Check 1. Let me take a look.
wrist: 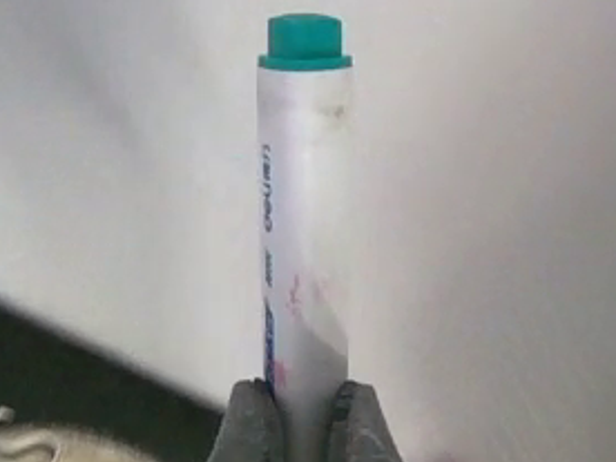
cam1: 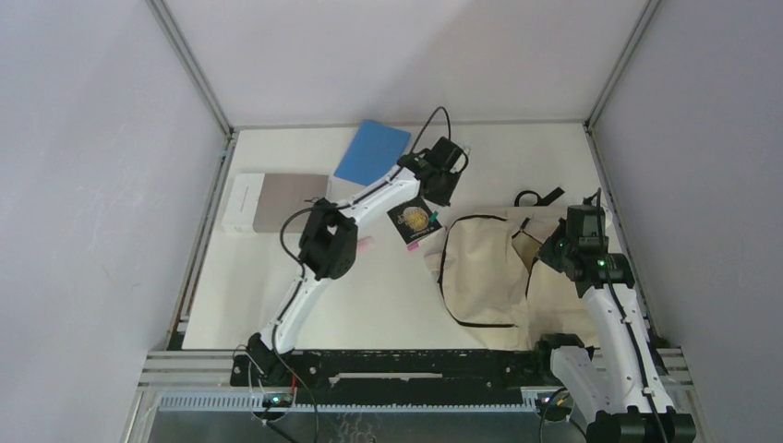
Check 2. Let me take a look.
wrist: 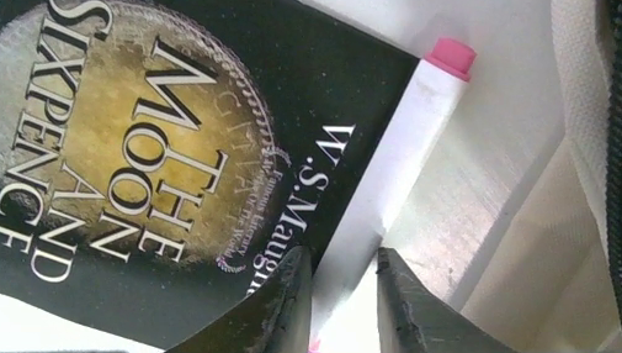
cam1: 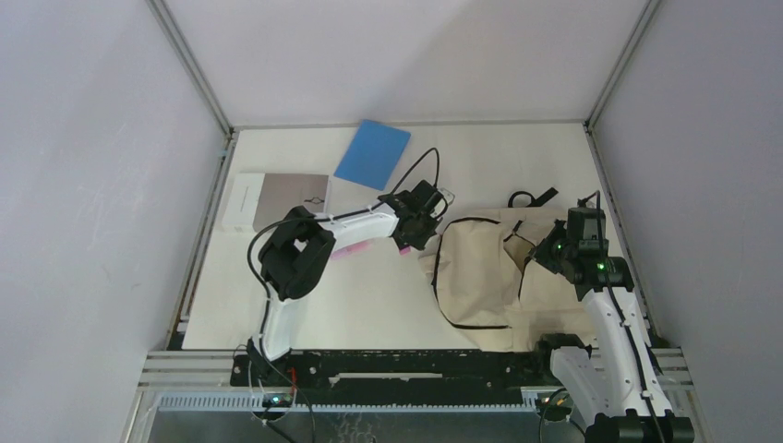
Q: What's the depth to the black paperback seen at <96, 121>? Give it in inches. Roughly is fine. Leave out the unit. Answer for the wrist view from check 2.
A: 5
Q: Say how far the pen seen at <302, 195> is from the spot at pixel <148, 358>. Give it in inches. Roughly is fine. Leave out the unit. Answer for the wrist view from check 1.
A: 3
